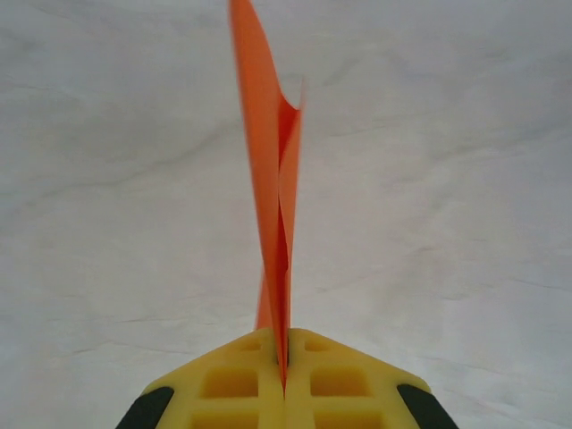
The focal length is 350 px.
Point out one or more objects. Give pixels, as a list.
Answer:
- folded bright orange paper [268,180]

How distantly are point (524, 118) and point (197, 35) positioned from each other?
0.31 meters

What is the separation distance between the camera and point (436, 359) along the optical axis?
29.5 centimetres

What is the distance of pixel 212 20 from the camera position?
29.0cm

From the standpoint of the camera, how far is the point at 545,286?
316mm

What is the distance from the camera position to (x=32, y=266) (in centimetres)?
25.5

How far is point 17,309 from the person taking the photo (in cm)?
25.1

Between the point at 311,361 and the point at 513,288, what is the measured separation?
0.32 meters

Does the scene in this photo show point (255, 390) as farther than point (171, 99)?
No

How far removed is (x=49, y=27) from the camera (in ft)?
0.89

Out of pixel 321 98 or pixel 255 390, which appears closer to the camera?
pixel 255 390

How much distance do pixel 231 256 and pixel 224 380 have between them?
207 mm

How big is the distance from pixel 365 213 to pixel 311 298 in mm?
85

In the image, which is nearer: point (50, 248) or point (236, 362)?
point (236, 362)

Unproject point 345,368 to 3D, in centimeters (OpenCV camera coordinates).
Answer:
(1.3, 3.1, 7.1)

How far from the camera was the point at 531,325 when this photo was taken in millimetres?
311

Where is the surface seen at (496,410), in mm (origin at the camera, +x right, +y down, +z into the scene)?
(186, 168, 299)

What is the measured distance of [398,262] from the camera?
0.974 ft
